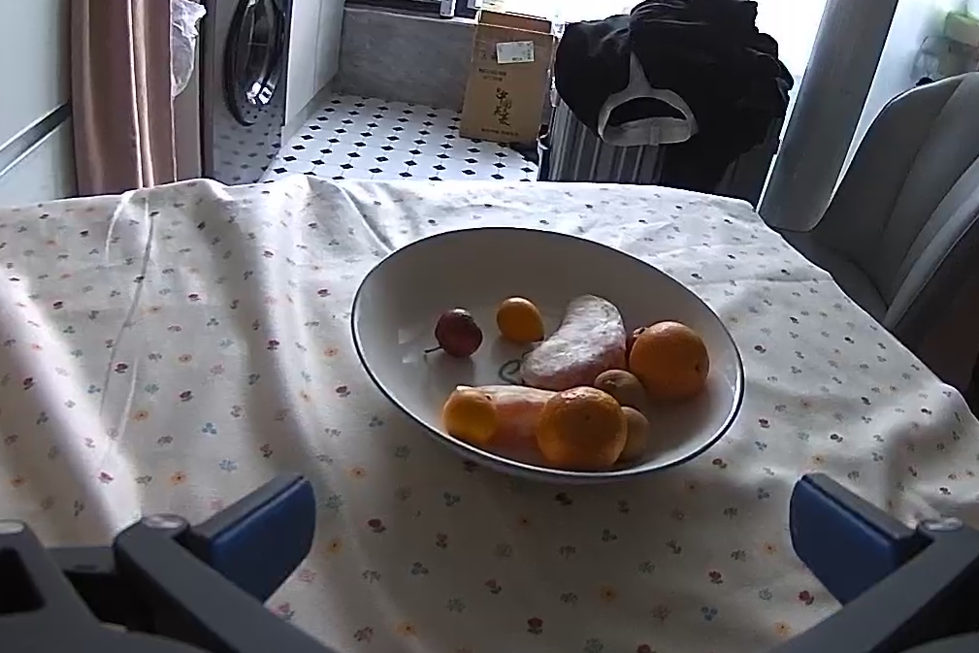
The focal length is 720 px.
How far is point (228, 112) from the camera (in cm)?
167.5
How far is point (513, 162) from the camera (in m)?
2.473
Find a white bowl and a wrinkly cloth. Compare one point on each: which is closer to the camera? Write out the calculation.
White bowl: at (470, 271), depth ≈ 43.2 cm
Wrinkly cloth: at (71, 367), depth ≈ 32.0 cm
Compare the depths: 32.0 < 43.2
Closer to the camera: wrinkly cloth
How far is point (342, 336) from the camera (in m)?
0.397
